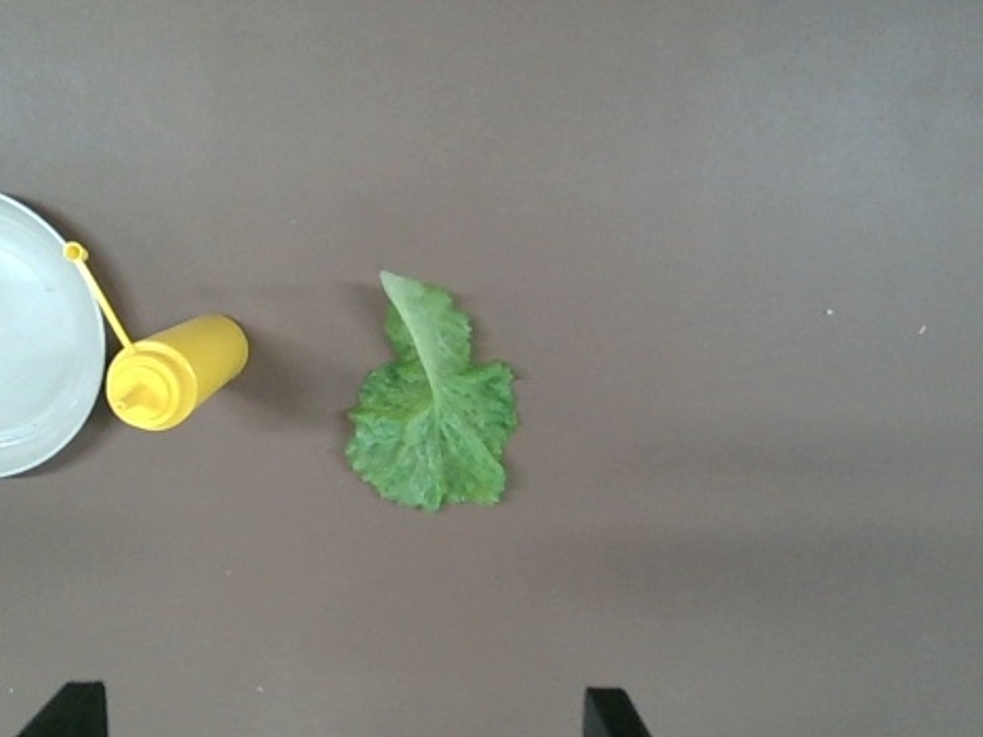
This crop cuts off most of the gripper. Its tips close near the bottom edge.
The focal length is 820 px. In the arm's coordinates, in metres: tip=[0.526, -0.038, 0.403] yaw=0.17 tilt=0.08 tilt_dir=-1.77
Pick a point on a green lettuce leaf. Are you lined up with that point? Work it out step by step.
Green lettuce leaf: pixel (431, 410)
Spot straight below the gripper: (400, 390)
Gap right in the picture ≈ 0.020 m
Gap up in the picture ≈ -0.013 m
Picture right, in the arm's axes = (cos(yaw), sin(yaw)) = (cos(0.17), sin(0.17)) = (0.986, 0.169)
Picture up, in the arm's axes = (-sin(yaw), cos(yaw)) = (-0.169, 0.986)
Move = gap right × picture right + gap up × picture up = 0.020 × (0.986, 0.169) + (-0.013) × (-0.169, 0.986) = (0.022, -0.009) m
Target = tip + move = (0.526, -0.038) + (0.022, -0.009) = (0.548, -0.047) m
Distance to move = √(0.022² + (-0.009)²) = 0.024 m
Lined up (within 0.02 m)? 0.024 ≥ 0.02, so no
